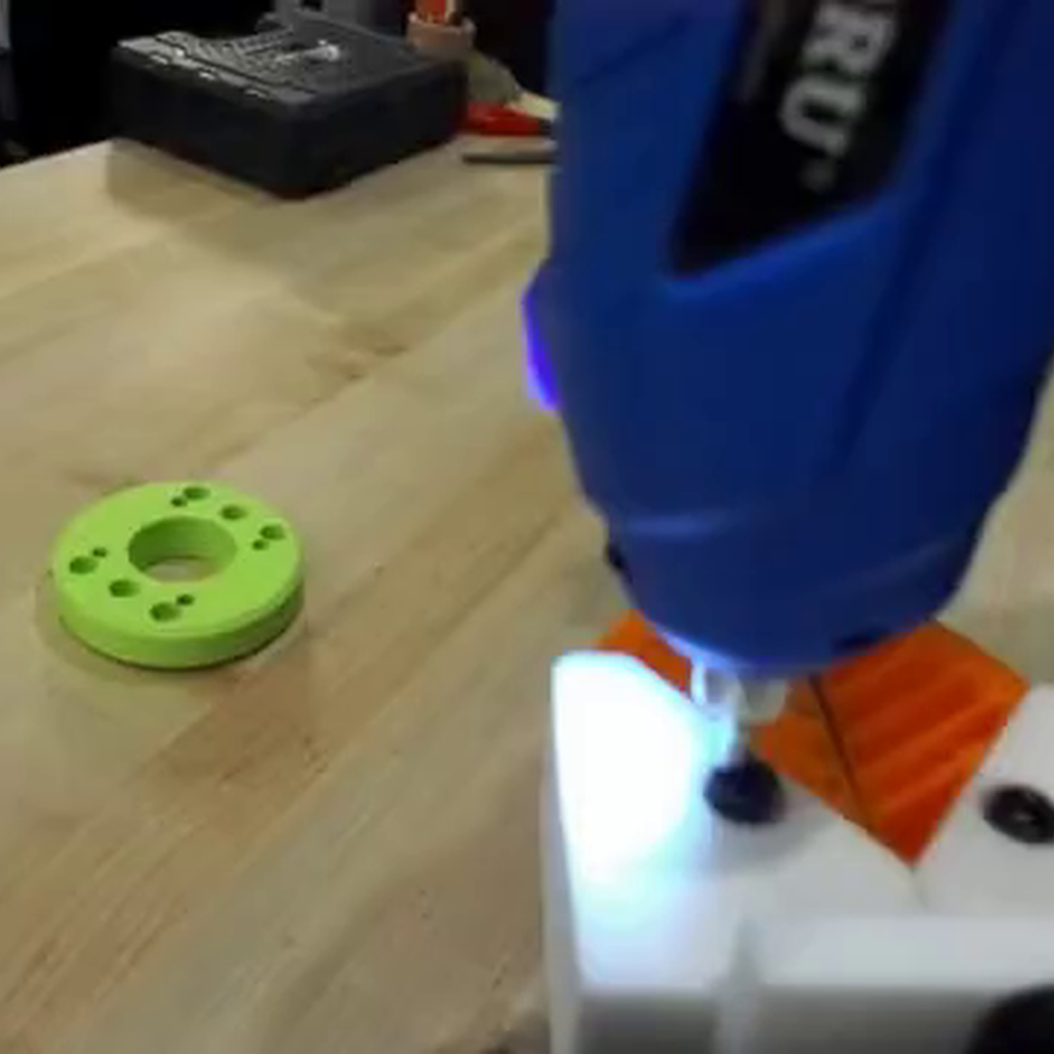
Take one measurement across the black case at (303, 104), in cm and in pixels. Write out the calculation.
Actual span ≈ 26.1 cm
Edge pixels: (122, 129), (464, 83)
Span in pixels = √((464 − 122)² + (129 − 83)²) = 345 px
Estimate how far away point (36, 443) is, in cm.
46.1
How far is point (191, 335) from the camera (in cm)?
55.7
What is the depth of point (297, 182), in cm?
70.6
